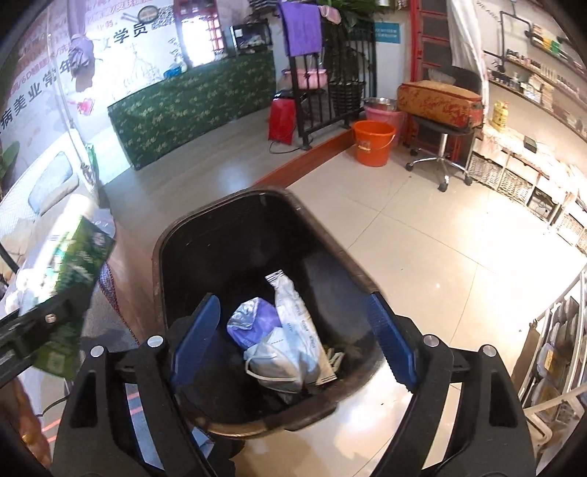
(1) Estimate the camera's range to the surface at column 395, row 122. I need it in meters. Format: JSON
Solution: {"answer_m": 1.386}
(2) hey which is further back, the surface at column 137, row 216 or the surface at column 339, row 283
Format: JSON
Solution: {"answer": "surface at column 137, row 216"}
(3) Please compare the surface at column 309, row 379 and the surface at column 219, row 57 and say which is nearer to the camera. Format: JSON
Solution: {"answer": "surface at column 309, row 379"}
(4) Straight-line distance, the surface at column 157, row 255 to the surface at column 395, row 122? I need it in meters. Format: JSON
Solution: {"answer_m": 1.697}
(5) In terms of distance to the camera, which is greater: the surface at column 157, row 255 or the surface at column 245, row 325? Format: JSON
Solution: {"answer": "surface at column 245, row 325"}
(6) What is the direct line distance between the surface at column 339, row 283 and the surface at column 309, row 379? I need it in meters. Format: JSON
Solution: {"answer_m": 0.221}
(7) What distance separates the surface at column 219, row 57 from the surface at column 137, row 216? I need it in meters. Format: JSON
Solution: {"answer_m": 1.997}
